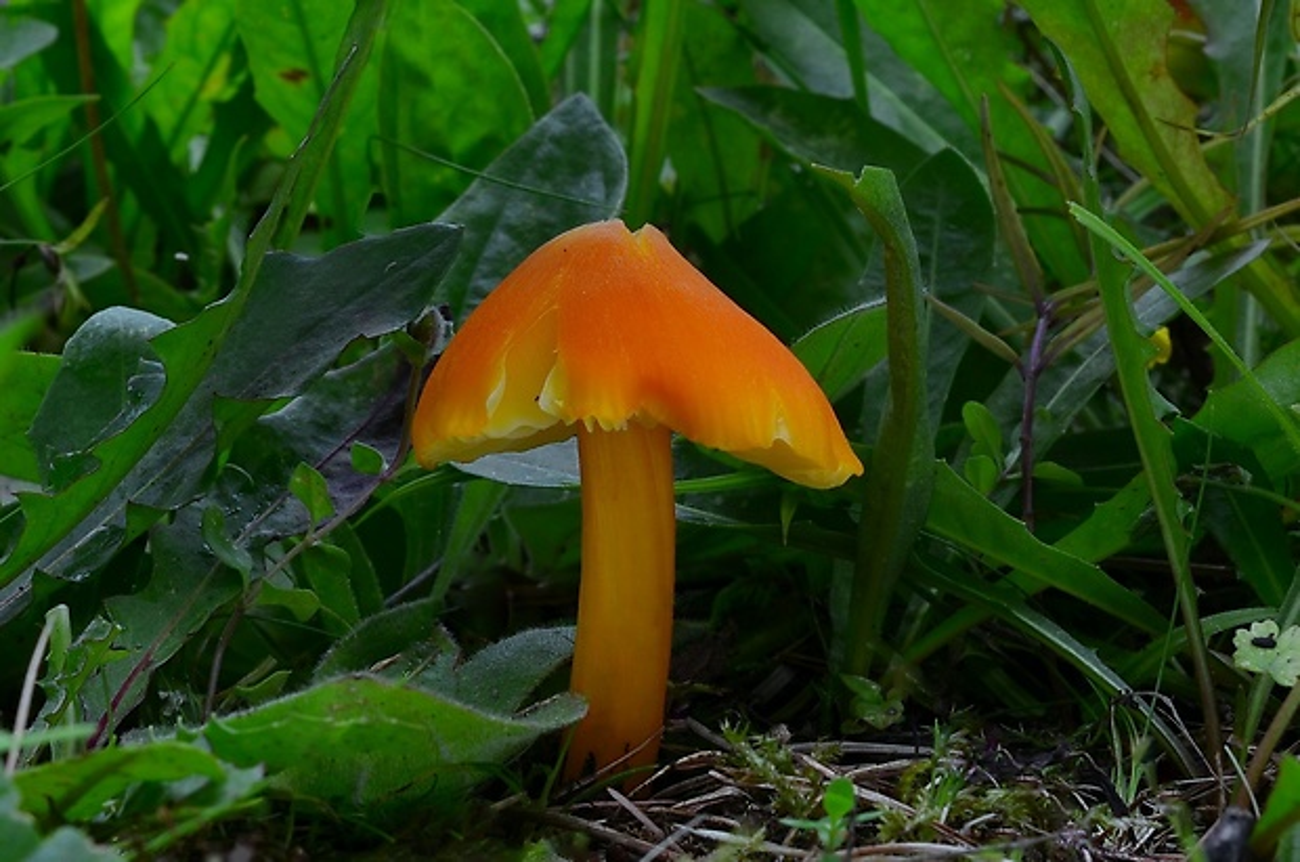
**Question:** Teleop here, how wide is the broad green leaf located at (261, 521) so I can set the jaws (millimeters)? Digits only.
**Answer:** 24

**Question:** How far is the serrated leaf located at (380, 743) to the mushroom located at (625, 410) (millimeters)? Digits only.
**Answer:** 41

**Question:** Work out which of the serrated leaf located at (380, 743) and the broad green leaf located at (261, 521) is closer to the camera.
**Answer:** serrated leaf

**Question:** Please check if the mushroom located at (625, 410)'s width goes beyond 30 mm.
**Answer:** yes

